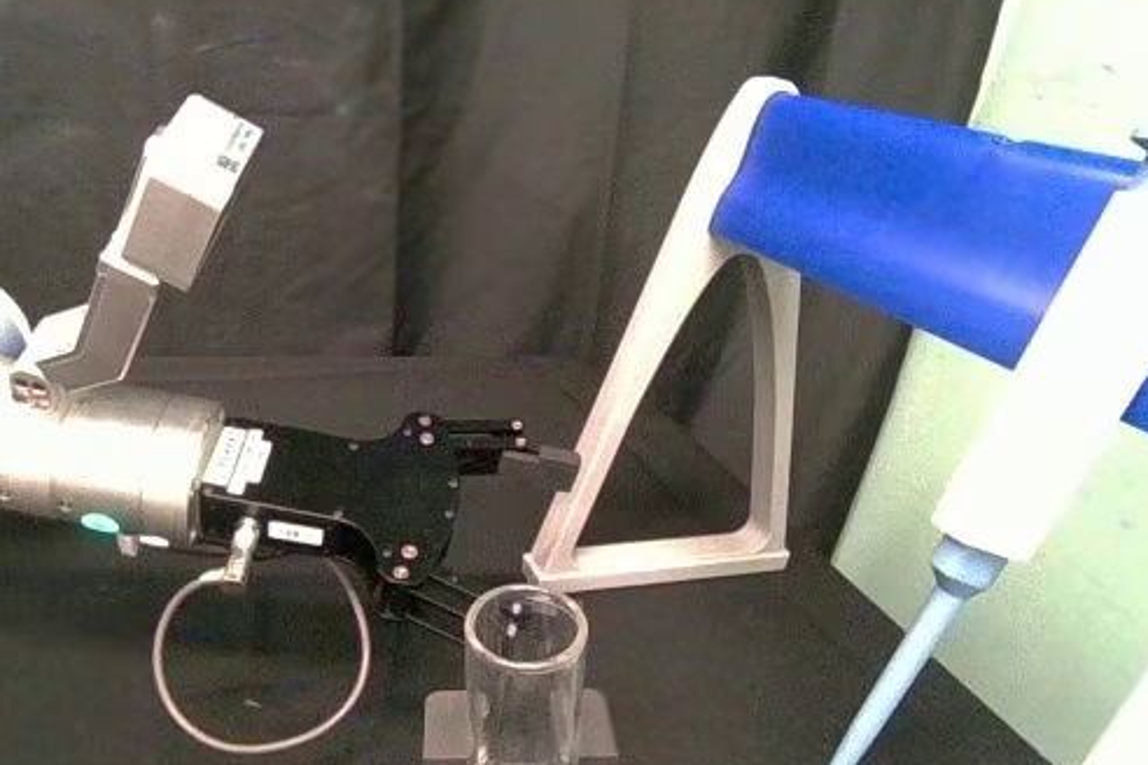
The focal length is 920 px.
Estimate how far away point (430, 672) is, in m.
0.45
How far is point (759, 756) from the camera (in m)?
0.43
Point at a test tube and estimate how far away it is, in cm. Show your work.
Location: (523, 628)
Endpoints: (474, 746), (577, 746)
Apparent size = 577 − 474 = 103 px
Physical size ≈ 1.5 cm
Distance from the camera = focal length × physical size / apparent size = 920 × 1.5 / 103 = 13.4 cm
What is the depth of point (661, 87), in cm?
77.1
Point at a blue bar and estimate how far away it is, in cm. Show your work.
Location: (953, 229)
Endpoints: (875, 305), (955, 127)
Apparent size = √((955 − 875)² + (305 − 127)²) = 195 px
Physical size ≈ 6.9 cm
Distance from the camera = focal length × physical size / apparent size = 920 × 6.9 / 195 = 32.6 cm
